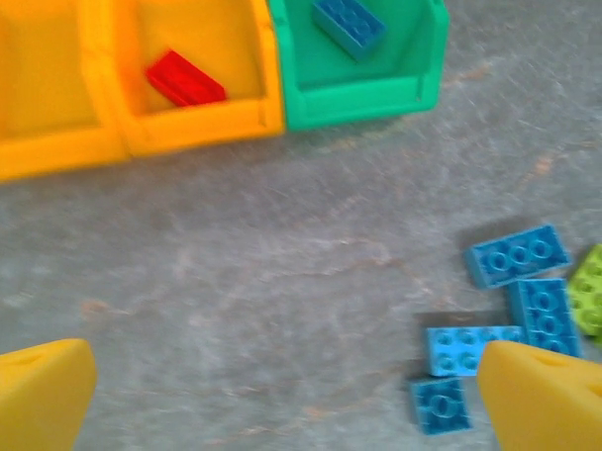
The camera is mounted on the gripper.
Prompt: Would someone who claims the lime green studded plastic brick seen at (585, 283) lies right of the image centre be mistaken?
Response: No

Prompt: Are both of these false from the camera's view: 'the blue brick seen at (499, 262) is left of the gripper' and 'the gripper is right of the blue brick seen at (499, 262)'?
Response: Yes

